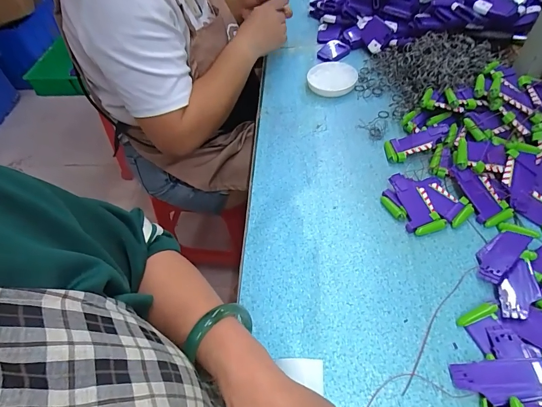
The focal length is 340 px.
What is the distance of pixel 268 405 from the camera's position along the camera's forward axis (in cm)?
23.4

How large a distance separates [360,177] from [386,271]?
15.2 centimetres

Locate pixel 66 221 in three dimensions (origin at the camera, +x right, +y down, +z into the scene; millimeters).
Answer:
(-147, 13, 244)

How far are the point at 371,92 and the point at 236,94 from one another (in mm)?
246

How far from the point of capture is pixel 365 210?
0.47 meters

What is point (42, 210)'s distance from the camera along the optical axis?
22.8 cm

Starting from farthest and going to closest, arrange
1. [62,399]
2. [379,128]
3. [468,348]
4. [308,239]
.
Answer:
[379,128] → [308,239] → [468,348] → [62,399]

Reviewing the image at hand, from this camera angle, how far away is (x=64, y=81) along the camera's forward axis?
1.19 meters

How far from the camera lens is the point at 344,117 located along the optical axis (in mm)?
588

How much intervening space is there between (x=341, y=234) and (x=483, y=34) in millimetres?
444

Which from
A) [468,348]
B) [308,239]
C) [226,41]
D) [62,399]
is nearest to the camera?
[62,399]

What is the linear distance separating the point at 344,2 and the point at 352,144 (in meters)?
0.39

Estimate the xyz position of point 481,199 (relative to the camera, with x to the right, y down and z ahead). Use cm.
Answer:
(27.4, -0.6, 43.9)

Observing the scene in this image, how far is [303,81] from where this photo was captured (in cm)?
65.7

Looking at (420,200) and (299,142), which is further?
(299,142)

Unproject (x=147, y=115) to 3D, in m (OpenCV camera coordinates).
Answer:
(-0.208, -0.148, 0.568)

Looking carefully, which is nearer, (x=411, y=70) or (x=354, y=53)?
(x=411, y=70)

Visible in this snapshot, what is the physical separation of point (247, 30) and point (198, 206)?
423 mm

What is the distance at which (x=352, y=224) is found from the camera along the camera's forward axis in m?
0.45

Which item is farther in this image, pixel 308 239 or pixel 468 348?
pixel 308 239

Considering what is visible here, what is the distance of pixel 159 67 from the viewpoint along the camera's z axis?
0.54 meters

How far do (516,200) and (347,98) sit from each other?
315mm

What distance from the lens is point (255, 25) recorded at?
62.8cm
